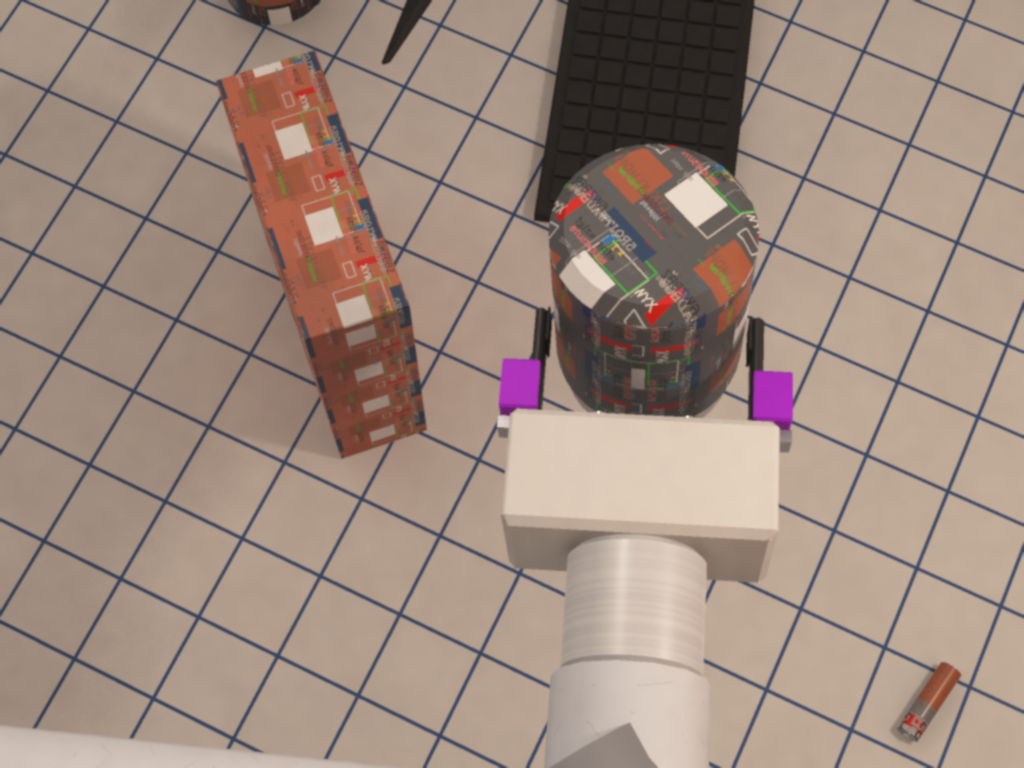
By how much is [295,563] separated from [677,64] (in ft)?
1.405

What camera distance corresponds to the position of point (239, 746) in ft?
3.207

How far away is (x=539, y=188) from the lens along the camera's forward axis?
1093 millimetres

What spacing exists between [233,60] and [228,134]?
59mm

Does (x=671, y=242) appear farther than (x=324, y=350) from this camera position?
No

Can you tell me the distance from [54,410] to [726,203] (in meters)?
0.580

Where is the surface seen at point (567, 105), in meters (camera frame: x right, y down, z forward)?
(0.038, -0.190, 1.111)

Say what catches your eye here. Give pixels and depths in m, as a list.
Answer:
- jar (651, 281): 0.606 m
- battery (929, 701): 0.974 m

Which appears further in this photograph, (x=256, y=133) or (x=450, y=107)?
(x=450, y=107)

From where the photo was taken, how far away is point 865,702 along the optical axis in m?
0.988

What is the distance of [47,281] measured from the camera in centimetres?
108.2

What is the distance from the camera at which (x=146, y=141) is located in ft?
3.671

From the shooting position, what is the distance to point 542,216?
1.089 meters

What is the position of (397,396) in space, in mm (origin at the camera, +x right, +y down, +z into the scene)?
(-68, 7, 972)

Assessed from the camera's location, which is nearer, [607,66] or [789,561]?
[789,561]

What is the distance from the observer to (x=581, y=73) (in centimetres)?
112.0

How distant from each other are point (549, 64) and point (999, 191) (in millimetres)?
321

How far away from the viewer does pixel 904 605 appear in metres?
1.009
